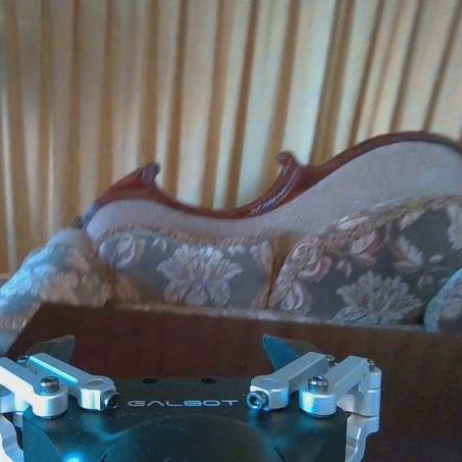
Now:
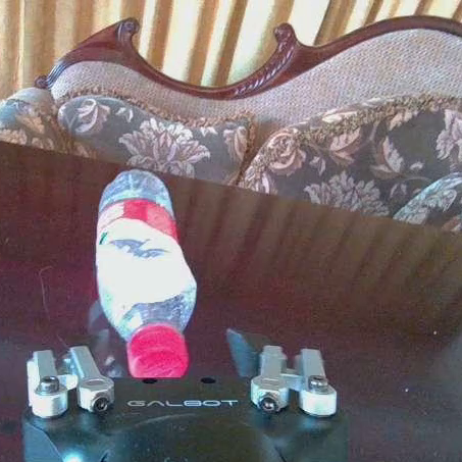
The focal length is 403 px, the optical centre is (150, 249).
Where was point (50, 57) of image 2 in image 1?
[77, 199]
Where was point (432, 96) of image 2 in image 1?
[433, 196]
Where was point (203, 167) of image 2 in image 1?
[236, 283]
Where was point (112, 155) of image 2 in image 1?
[152, 282]
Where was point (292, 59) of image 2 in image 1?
[297, 178]
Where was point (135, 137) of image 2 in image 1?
[171, 263]
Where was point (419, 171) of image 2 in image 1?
[440, 262]
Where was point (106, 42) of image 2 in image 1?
[132, 183]
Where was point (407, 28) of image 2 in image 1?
[391, 142]
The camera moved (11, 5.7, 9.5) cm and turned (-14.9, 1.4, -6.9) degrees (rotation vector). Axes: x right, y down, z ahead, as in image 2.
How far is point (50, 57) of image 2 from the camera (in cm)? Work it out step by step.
Match in image 1: (77, 199)
Lens distortion: small
Corrected for the turn = (77, 199) rotated by (14.9, -1.4, 6.9) degrees = (75, 76)
Shift in x = 75 - 50 = 25 px
Pixels from centre = 75 - 150 = -75 px
Depth = (focal length · move right - pixels from centre · move ahead) / shift = (403 · 11 - (-75) · 9.5) / 25 = (4433 - (-712.5)) / 25 = 5145.5 / 25 = 205.8 cm
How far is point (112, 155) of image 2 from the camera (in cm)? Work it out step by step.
Match in image 1: (152, 282)
Lens distortion: small
Corrected for the turn = (152, 282) rotated by (14.9, -1.4, 6.9) degrees = (144, 176)
Shift in x = 144 - 112 = 32 px
Pixels from centre = 144 - 150 = -6 px
Depth = (focal length · move right - pixels from centre · move ahead) / shift = (403 · 11 - (-6) · 9.5) / 32 = (4433 - (-57)) / 32 = 4490 / 32 = 140.3 cm
